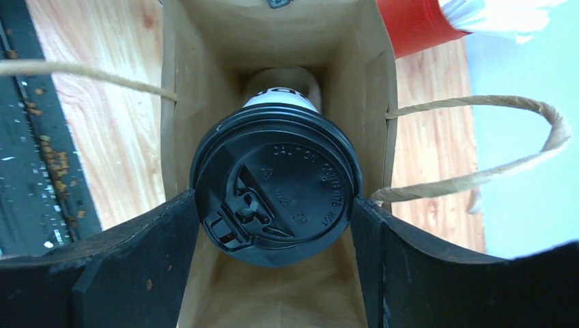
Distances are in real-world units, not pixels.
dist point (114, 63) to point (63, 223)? Approx. 19.8 centimeters
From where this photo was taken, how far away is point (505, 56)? Approx. 54.5 centimeters
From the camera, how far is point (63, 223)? Approx. 34.2 centimeters
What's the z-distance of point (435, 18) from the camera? Approx. 36.5 centimeters
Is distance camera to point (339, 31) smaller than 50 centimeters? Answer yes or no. Yes
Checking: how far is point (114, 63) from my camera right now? Approx. 35.0 centimeters
